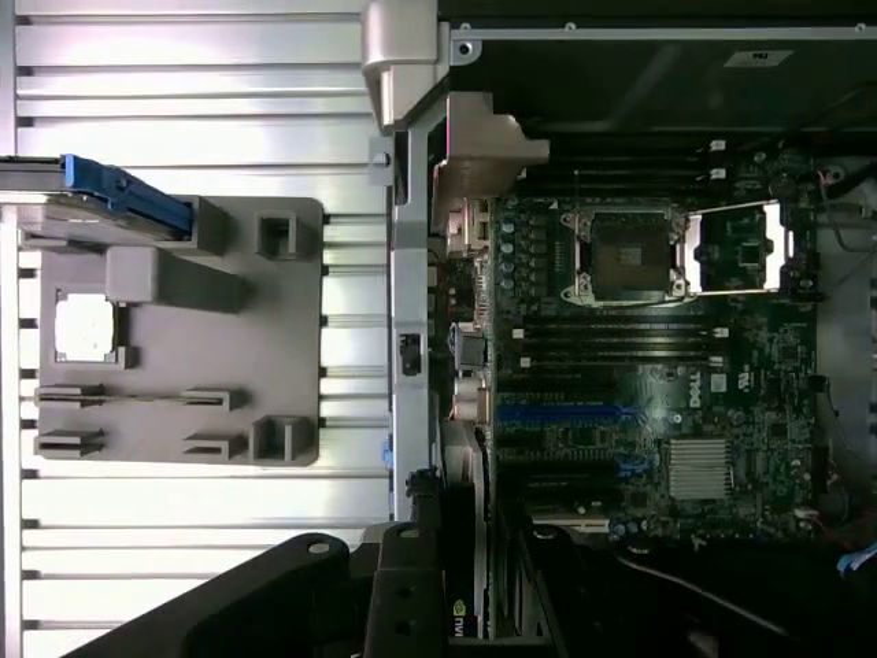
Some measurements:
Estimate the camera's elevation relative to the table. The camera is at 421 mm.
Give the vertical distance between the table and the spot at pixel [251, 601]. Its height is 338 mm.
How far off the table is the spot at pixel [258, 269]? Its height is 0 mm.
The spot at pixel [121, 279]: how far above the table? Its height is 144 mm.
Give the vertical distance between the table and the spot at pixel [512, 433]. Its height is 16 mm.
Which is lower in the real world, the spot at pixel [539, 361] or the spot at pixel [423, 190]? The spot at pixel [539, 361] is lower.
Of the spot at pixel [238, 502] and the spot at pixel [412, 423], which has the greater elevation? It's the spot at pixel [412, 423].
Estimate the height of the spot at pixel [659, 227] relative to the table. It's 18 mm up.
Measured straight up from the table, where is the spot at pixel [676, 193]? Its height is 18 mm.
